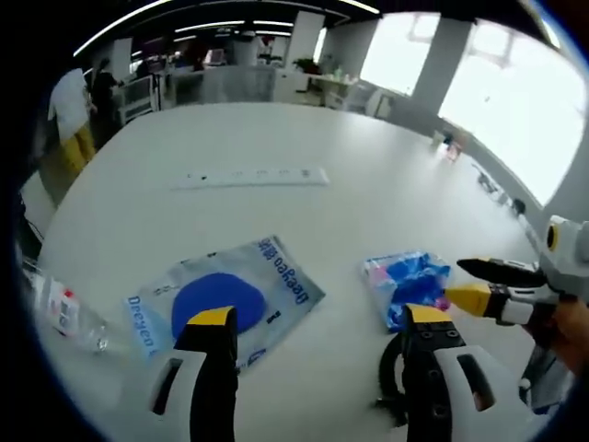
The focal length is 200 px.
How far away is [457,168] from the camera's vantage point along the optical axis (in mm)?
756

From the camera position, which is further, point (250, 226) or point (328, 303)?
point (250, 226)

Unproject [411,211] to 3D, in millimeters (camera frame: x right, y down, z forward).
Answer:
(208, -32, 376)

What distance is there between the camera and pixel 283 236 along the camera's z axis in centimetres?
26.7

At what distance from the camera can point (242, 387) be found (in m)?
0.13

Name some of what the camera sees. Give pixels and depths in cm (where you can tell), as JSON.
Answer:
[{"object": "white power strip", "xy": [253, 178], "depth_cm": 33.8}, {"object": "blue disc", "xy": [225, 299], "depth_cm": 17.8}, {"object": "white table", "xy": [304, 138], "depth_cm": 49.6}, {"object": "black cable coil", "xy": [391, 378]}, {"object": "small clear packet", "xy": [64, 308]}]

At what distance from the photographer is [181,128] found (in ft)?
1.46

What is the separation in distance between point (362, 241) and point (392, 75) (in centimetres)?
348.9

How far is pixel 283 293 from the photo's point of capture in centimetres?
20.0

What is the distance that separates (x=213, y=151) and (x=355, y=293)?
40.3 centimetres

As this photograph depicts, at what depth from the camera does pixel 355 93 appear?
2188 millimetres

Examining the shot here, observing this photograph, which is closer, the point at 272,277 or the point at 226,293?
the point at 226,293

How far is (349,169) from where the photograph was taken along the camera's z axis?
0.43 m

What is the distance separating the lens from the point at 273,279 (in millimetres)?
207

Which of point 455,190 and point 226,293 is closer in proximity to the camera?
point 226,293

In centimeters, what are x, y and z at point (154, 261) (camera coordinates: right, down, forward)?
(-20.9, 4.7, 19.0)

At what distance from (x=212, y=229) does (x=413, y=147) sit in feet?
2.66

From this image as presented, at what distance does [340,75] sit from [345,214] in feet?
11.01
